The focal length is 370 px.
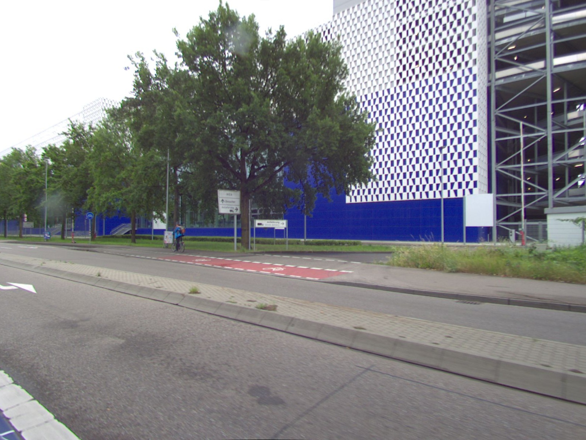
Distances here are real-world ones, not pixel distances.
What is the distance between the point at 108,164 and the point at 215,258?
88.1 feet

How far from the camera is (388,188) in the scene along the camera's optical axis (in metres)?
43.6

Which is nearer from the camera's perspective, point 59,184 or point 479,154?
point 479,154

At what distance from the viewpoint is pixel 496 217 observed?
29840 mm

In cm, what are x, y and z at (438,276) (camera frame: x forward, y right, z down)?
(1225, 470, 178)

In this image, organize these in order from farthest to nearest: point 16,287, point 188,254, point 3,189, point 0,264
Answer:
point 3,189 → point 188,254 → point 0,264 → point 16,287

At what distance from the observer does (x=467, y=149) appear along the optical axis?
38.8m

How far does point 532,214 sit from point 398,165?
21.0 meters

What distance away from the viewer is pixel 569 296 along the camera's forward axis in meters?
8.76

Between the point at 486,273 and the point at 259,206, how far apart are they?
21289 millimetres

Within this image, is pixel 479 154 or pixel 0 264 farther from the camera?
pixel 479 154

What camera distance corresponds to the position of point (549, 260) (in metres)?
12.8

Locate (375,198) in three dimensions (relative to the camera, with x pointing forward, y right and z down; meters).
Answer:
(44.50, 9.86, -2.50)

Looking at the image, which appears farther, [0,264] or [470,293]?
[0,264]

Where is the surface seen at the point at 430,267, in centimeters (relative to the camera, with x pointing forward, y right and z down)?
(1358, 492, 167)

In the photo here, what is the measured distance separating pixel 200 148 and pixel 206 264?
723cm

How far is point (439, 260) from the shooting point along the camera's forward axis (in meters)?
13.2

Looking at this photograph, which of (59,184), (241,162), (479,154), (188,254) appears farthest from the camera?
(59,184)

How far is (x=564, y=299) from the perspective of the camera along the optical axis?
331 inches

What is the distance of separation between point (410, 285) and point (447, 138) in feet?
110

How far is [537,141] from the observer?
4478 centimetres

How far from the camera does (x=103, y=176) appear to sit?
39744 mm

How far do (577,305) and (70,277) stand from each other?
12.1 metres
